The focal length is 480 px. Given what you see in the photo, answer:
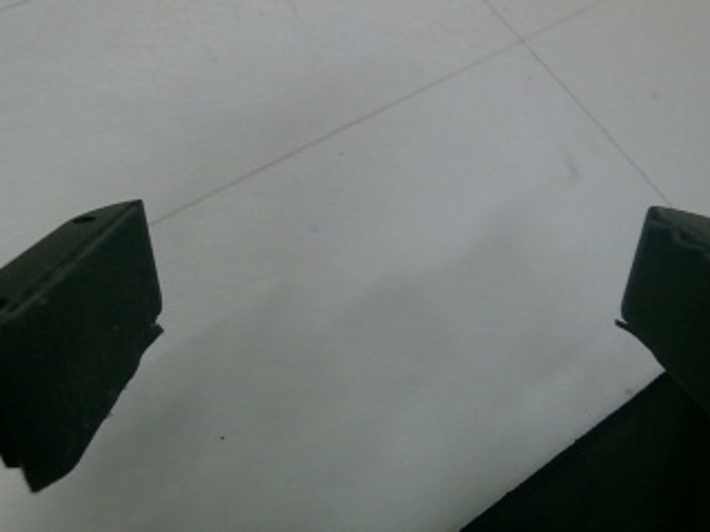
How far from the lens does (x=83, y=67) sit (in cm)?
15.1

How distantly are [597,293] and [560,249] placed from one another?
16 mm

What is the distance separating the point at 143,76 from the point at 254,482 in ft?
0.41

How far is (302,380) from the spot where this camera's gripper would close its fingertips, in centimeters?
4.0

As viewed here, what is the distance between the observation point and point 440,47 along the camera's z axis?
16.6 cm

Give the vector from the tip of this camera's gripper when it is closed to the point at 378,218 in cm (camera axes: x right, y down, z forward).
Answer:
(0.0, -0.9, 3.1)

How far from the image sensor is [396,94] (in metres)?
0.16

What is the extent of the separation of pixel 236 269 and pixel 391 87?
7.9 centimetres

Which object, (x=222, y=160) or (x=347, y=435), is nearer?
(x=347, y=435)

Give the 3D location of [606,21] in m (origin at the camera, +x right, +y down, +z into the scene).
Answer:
(0.095, -0.093, 0.179)

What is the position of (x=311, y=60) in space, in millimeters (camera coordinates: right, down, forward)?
(-14, -68, 159)

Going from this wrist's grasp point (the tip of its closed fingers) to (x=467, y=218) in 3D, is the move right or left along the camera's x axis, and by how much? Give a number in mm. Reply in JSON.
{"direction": "right", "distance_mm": 27}

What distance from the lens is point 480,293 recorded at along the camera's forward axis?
13.3 cm

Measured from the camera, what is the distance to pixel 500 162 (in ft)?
0.49

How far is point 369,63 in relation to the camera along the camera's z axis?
160 mm

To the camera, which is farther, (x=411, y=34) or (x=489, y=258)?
(x=411, y=34)

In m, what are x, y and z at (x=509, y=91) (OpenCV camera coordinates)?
(0.052, -0.059, 0.161)

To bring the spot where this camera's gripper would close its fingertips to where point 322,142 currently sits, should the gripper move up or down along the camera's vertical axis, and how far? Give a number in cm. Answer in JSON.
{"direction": "up", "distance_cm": 3.3}

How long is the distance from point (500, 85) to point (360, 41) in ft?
0.16

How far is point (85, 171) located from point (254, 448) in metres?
0.09

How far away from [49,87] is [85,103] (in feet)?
0.04

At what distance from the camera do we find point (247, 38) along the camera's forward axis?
0.16 m

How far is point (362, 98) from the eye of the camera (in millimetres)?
154

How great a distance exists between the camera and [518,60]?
0.17m
